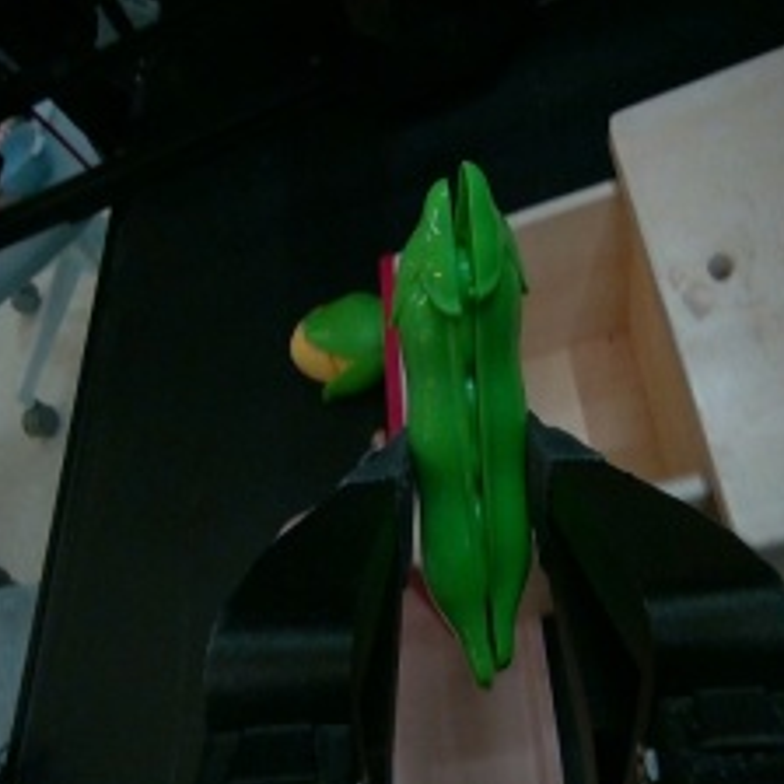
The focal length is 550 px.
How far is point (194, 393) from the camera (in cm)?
39.5
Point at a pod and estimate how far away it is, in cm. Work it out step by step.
Pixel: (460, 400)
Edges: (409, 424), (528, 422)
Size in the image = sqrt((528 - 409)^2 + (424 - 422)^2) = 119 px
Physical size: about 2.7 cm
Depth = focal length * physical size / size in the image = 550 * 2.7 / 119 = 12.5 cm
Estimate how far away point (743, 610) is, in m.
0.072
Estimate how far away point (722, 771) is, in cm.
6.6
